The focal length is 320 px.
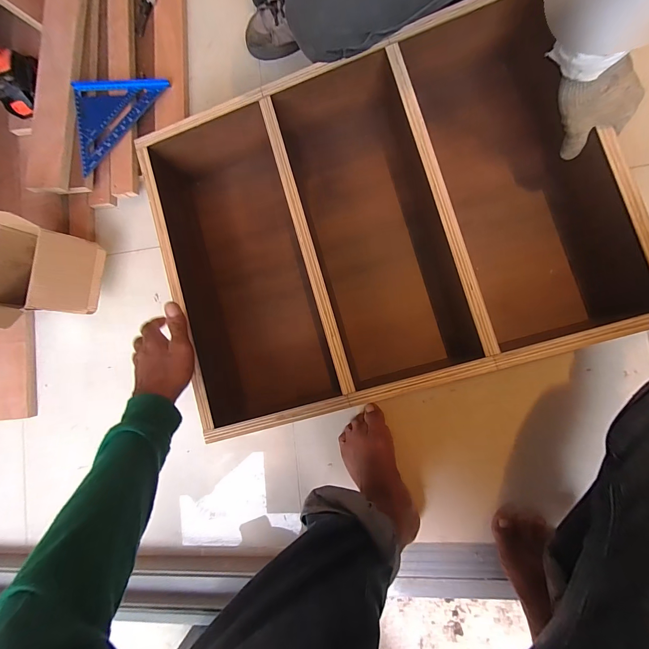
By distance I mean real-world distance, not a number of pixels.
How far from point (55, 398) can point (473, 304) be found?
2.738ft

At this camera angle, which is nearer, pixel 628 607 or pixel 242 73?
pixel 628 607

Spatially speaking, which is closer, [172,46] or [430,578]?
[430,578]

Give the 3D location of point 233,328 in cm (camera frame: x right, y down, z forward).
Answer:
(-18.0, 0.8, 63.6)

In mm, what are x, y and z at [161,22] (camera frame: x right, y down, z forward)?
(-331, -613, 654)

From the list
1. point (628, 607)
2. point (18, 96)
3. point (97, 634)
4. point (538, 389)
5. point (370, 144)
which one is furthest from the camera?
point (18, 96)

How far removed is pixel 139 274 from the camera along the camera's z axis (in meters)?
0.660

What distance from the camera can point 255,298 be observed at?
2.145 feet

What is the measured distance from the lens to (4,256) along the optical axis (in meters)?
0.595

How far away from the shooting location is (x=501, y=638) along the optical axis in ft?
1.858

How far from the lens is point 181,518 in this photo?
60.0 cm

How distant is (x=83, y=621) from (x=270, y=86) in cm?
64.5

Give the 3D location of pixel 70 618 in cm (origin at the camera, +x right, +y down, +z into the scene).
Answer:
(-18.9, 22.0, 24.0)

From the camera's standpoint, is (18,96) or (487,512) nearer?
(487,512)

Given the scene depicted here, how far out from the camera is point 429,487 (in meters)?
0.559

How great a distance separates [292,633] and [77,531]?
0.656ft

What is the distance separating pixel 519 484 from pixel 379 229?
493mm

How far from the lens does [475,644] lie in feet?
1.876

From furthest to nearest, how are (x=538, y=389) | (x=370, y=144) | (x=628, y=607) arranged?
(x=370, y=144) > (x=538, y=389) > (x=628, y=607)

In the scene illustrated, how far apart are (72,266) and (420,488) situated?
0.740m

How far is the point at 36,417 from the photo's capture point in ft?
2.247

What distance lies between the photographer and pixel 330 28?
1.434 ft

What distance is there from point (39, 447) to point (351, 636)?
758mm
